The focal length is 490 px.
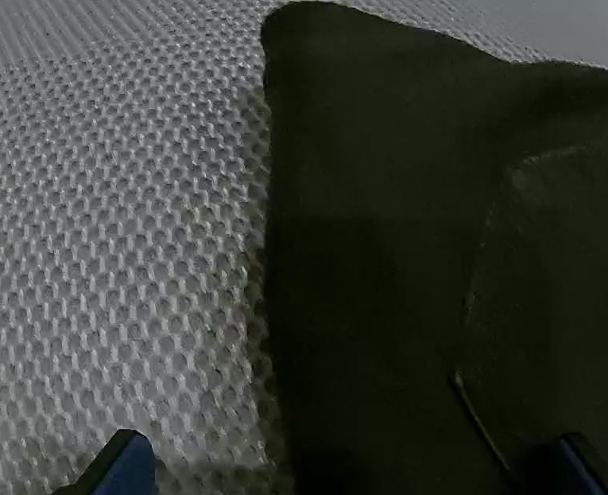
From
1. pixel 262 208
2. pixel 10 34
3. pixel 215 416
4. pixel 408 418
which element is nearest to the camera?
pixel 408 418

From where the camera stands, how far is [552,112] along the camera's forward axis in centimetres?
12.3

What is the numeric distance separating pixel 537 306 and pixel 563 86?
7.0 centimetres

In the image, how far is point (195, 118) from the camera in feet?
0.522

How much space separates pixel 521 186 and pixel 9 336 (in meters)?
0.145

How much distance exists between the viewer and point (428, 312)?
0.344 feet

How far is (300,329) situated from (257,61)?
0.364ft

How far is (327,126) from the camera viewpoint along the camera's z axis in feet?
0.390

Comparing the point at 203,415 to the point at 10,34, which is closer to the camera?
the point at 203,415

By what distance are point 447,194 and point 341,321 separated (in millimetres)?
40

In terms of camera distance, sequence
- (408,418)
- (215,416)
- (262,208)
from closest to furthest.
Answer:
(408,418) < (215,416) < (262,208)

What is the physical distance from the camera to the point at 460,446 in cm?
9.5

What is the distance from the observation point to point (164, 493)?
107 millimetres

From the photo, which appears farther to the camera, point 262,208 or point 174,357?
point 262,208

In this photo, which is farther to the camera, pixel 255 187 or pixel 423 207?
pixel 255 187

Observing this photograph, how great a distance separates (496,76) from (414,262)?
6.2 cm

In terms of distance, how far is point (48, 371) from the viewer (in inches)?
4.60

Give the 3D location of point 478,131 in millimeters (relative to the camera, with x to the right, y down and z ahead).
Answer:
(45, -31, 120)

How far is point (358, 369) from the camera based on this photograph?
10.3 centimetres

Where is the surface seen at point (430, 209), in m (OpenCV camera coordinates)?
(0.030, -0.009, 0.113)

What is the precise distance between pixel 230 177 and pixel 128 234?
3.5cm

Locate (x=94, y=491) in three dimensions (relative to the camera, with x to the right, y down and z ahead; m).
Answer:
(-0.041, 0.044, 0.078)

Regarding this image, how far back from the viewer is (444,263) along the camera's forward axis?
0.109 meters
